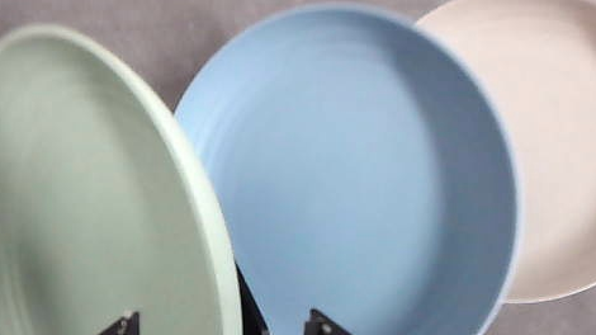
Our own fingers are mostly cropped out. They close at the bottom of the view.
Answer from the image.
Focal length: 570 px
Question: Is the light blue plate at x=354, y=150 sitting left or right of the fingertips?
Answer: Right.

